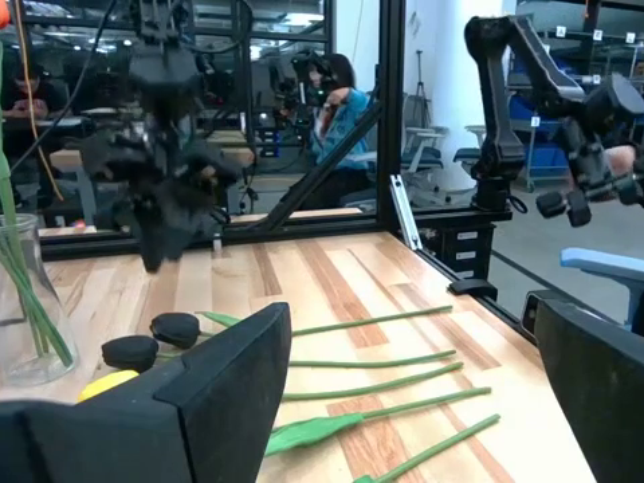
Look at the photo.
From the fingertips, the distance to the leaf at (302, 434) comes to 0.28 metres.
